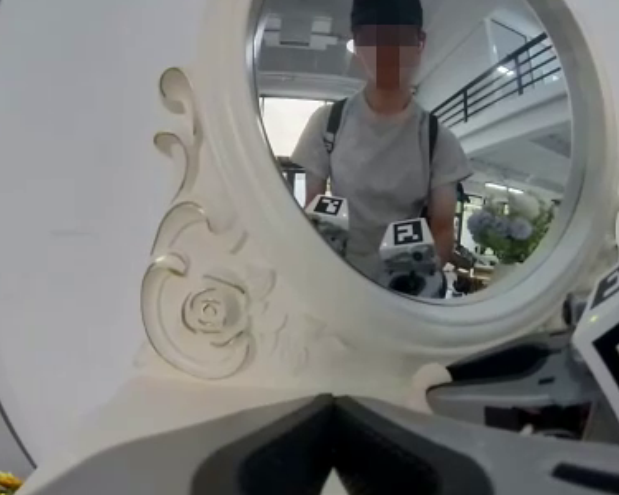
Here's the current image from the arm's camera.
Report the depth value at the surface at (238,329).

21.8 centimeters.

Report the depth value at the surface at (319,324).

23.2 centimeters.

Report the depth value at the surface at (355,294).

21.6 centimeters.

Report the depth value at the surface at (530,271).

24.3 centimeters.

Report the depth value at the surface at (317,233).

21.4 centimeters.

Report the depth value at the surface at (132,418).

18.3 centimeters.

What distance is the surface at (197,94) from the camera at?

19.9 centimeters.

